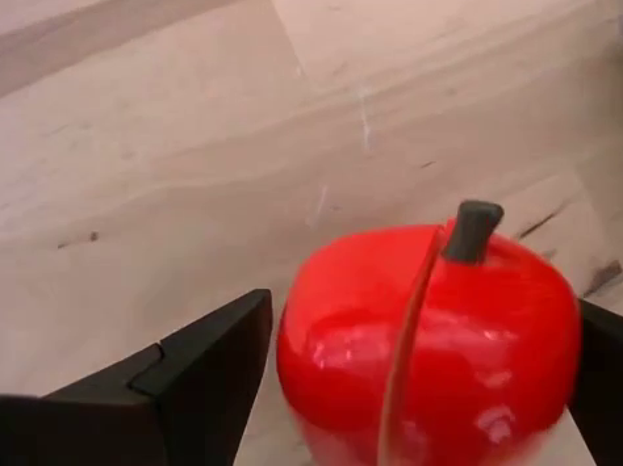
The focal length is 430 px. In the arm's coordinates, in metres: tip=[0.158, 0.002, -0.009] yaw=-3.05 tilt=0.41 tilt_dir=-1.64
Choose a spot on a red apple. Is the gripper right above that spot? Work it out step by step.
Red apple: pixel (429, 347)
Where the gripper would land: (411, 305)
Error right in the picture ≈ -0.003 m
Error up in the picture ≈ -0.002 m
Picture right, in the arm's axes = (cos(yaw), sin(yaw)) = (cos(-3.05), sin(-3.05)) = (-0.996, -0.091)
Picture up, in the arm's axes = (-sin(yaw), cos(yaw)) = (0.091, -0.996)
Move = error right · picture right + error up · picture up = -0.003 · (-0.996, -0.091) + (-0.002) · (0.091, -0.996) = (0.003, 0.002) m
New position = tip + move = (0.158, 0.002) + (0.003, 0.002) = (0.161, 0.004) m
Distance to move = √(0.003² + 0.002²) = 0.004 m
Lined up (within 0.02 m)? 0.004 < 0.02, so yes
